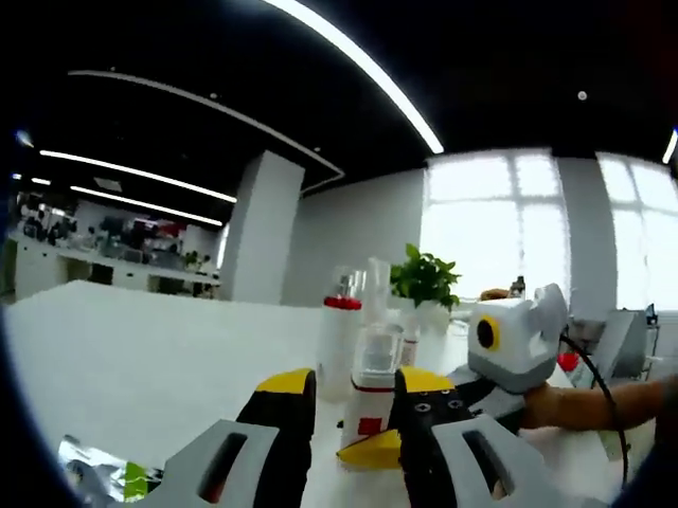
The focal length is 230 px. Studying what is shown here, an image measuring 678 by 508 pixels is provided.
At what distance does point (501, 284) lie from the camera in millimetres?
1863

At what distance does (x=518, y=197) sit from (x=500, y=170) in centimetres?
39.1

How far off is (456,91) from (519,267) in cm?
183.5

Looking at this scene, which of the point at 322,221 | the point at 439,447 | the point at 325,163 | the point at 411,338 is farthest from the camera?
the point at 322,221

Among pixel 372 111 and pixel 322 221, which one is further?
pixel 322 221

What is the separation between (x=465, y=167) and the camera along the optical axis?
2.251 meters

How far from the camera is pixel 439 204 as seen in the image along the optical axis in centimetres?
242.1

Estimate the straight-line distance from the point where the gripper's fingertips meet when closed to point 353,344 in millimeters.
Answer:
127

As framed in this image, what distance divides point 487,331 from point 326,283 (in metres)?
3.135

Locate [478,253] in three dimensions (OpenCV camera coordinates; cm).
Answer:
(133.1, -14.8, 206.3)

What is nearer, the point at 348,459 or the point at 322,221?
the point at 348,459

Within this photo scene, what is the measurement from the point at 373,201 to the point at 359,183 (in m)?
0.469

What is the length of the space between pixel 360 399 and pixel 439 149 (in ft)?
8.706

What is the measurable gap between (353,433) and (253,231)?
2.753 metres

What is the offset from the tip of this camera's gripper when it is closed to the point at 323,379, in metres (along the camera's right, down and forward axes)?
(-0.029, 0.082, 0.117)

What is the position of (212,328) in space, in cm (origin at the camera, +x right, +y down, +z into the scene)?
(-31.9, 14.1, 43.7)

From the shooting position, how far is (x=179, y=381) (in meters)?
0.182

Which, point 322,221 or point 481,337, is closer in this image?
point 481,337

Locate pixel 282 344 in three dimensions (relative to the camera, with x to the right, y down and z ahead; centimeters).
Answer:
(-14.5, 16.4, 44.7)

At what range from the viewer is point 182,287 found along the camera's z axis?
2.548 metres

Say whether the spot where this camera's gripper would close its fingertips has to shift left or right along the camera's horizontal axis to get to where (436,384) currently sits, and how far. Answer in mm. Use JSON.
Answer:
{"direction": "right", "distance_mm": 41}

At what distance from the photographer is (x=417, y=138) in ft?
7.670

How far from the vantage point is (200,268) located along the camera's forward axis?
12.331 feet

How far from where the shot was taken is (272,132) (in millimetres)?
2261

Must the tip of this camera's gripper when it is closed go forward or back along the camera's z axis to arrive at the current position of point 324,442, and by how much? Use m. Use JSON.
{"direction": "forward", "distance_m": 0.029}

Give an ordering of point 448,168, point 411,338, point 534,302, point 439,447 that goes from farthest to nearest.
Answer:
point 448,168
point 411,338
point 534,302
point 439,447

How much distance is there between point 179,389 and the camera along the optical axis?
0.542 feet
